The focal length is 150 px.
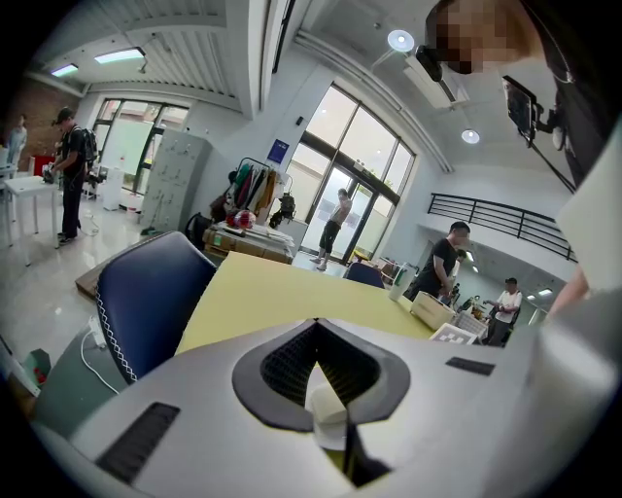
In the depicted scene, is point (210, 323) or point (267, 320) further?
point (267, 320)

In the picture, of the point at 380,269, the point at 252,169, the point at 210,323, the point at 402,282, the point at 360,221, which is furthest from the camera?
the point at 360,221

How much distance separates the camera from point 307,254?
3794 millimetres

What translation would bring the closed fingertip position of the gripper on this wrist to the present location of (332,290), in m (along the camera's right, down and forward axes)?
(0.075, 0.125, 0.494)

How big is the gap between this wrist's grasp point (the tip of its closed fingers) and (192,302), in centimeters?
38.4

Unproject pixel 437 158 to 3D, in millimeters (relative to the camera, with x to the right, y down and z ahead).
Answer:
(4134, -2987, 3558)

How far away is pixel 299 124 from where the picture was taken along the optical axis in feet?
8.427

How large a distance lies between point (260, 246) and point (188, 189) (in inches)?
69.11

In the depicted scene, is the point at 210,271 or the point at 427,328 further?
the point at 427,328

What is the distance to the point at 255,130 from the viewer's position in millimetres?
2335

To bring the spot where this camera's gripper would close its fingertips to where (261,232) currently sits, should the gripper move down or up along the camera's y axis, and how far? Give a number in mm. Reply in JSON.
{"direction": "up", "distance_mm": 270}

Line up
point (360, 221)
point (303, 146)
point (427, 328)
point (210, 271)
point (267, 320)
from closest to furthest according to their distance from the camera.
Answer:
point (267, 320) → point (210, 271) → point (427, 328) → point (303, 146) → point (360, 221)

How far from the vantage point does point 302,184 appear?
329.6 centimetres

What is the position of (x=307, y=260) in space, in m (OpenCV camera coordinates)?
(-0.125, 0.281, 3.385)

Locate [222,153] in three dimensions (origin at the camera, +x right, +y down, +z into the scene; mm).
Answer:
(-1750, -1828, 2288)

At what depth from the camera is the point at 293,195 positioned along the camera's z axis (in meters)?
3.310

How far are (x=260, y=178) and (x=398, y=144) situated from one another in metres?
4.304

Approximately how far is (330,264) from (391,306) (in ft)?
10.666

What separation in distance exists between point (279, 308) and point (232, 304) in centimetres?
11.8

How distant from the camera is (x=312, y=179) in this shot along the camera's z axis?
131.23 inches

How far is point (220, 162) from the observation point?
2.337m

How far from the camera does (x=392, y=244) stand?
434.2 centimetres

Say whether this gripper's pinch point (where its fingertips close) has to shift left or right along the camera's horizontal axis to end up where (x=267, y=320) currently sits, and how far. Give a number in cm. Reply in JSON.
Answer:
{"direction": "left", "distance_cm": 11.1}

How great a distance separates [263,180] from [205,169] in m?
1.291

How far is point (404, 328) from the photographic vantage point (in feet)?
1.662

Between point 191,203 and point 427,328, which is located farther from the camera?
point 191,203

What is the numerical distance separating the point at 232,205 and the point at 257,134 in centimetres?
154.8
